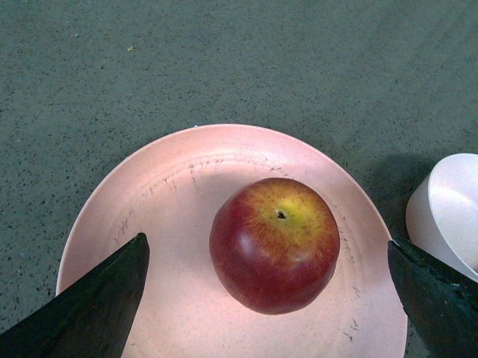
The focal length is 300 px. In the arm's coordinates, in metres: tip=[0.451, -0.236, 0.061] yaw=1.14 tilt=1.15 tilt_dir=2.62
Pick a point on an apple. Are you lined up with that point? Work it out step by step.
Apple: pixel (274, 240)
Going straight down, the gripper lands at: (214, 316)
Offset right in the picture ~ 0.019 m
Offset up in the picture ~ 0.023 m
Picture right, in the arm's axes = (cos(yaw), sin(yaw)) = (cos(1.14), sin(1.14)) = (0.418, 0.909)
Picture up, in the arm's axes = (-sin(yaw), cos(yaw)) = (-0.909, 0.418)
Move = offset right * picture right + offset up * picture up = 0.019 * (0.418, 0.909) + 0.023 * (-0.909, 0.418) = (-0.013, 0.027) m
Goal = tip + move = (0.451, -0.236) + (-0.013, 0.027) = (0.438, -0.209) m
Length of the move = sqrt((-0.013)**2 + 0.027**2) = 0.030 m
Lined up (within 0.02 m)? 0.030 >= 0.02, so no
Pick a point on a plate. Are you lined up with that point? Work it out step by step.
Plate: pixel (166, 192)
Going straight down, the gripper lands at: (214, 316)
Offset right in the picture ~ -0.042 m
Offset up in the picture ~ 0.087 m
Picture right, in the arm's axes = (cos(yaw), sin(yaw)) = (cos(1.14), sin(1.14)) = (0.418, 0.909)
Picture up, in the arm's axes = (-sin(yaw), cos(yaw)) = (-0.909, 0.418)
Move = offset right * picture right + offset up * picture up = -0.042 * (0.418, 0.909) + 0.087 * (-0.909, 0.418) = (-0.097, -0.002) m
Goal = tip + move = (0.451, -0.236) + (-0.097, -0.002) = (0.354, -0.238) m
Length of the move = sqrt((-0.097)**2 + (-0.002)**2) = 0.097 m
Lined up (within 0.02 m)? 0.097 >= 0.02, so no
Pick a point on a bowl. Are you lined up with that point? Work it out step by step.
Bowl: pixel (442, 208)
Going straight down, the gripper lands at: (214, 316)
Offset right in the picture ~ 0.202 m
Offset up in the picture ~ 0.096 m
Picture right, in the arm's axes = (cos(yaw), sin(yaw)) = (cos(1.14), sin(1.14)) = (0.418, 0.909)
Picture up, in the arm's axes = (-sin(yaw), cos(yaw)) = (-0.909, 0.418)
Move = offset right * picture right + offset up * picture up = 0.202 * (0.418, 0.909) + 0.096 * (-0.909, 0.418) = (-0.003, 0.224) m
Goal = tip + move = (0.451, -0.236) + (-0.003, 0.224) = (0.448, -0.012) m
Length of the move = sqrt((-0.003)**2 + 0.224**2) = 0.224 m
Lined up (within 0.02 m)? 0.224 >= 0.02, so no
